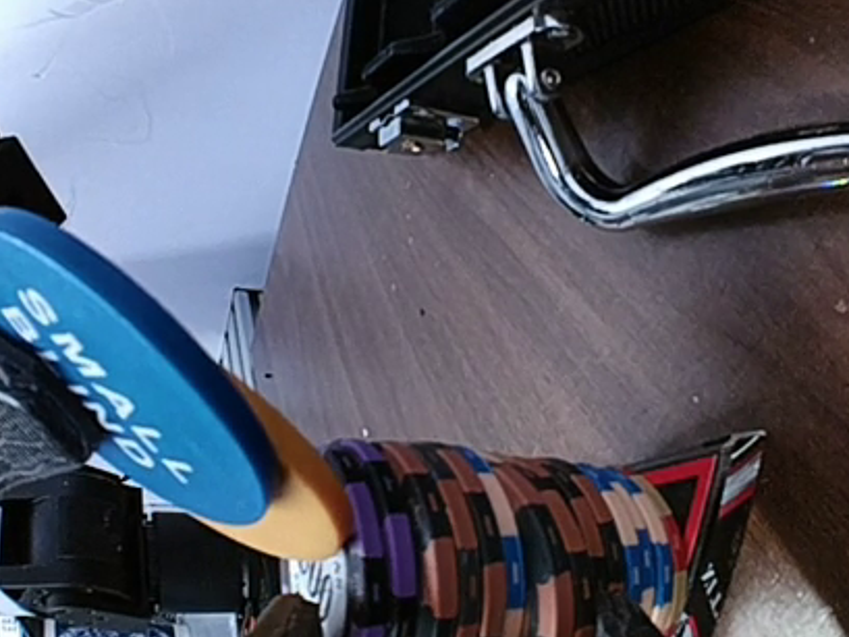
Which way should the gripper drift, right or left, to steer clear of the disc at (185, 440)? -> Right
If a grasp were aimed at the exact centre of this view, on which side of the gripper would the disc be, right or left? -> Left
